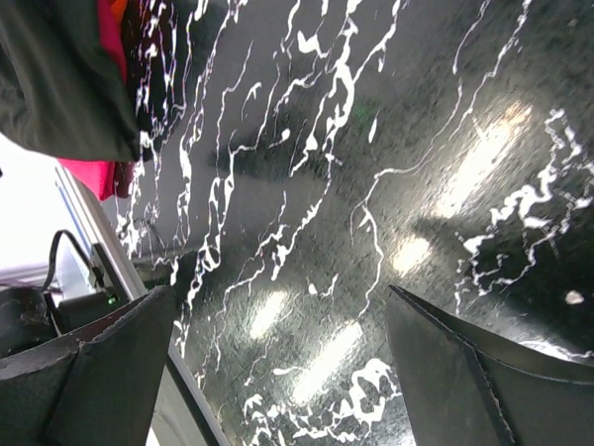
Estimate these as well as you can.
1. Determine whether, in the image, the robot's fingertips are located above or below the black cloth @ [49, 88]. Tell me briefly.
The robot's fingertips appear below the black cloth @ [49, 88] in the image.
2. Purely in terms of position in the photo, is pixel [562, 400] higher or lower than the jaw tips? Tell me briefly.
In the photo, pixel [562, 400] appears lower than the jaw tips.
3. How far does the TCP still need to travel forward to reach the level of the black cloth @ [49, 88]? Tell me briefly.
The axial distance from the jaws to the black cloth @ [49, 88] is 25.0 centimetres.
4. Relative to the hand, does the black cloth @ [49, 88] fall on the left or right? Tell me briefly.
The black cloth @ [49, 88] is positioned to the gripper's left.
